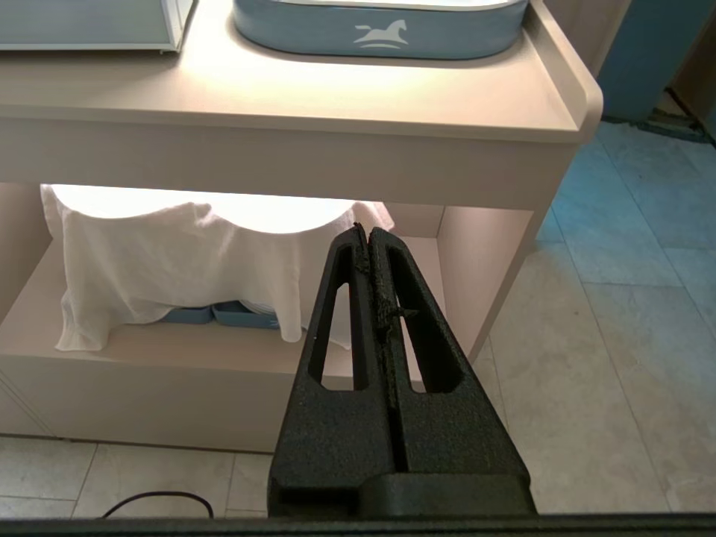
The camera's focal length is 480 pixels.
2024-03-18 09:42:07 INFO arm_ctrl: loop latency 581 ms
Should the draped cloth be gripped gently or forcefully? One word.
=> Gently
What's the depth to the white cloth near (175,262)? Answer in metres.
=> The camera is 0.755 meters from the white cloth near (175,262).
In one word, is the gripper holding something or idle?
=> Idle
In this picture, how far from the camera is point (254,381)? Answer in metres.
=> Roughly 0.850 meters.
camera distance: point (4,284) less than point (402,101)? Write 1 for yes and 0 for no.
=> 0
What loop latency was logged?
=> 581 ms
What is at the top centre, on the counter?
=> It is a blue-grey container with rounded ends and a white horse logo.
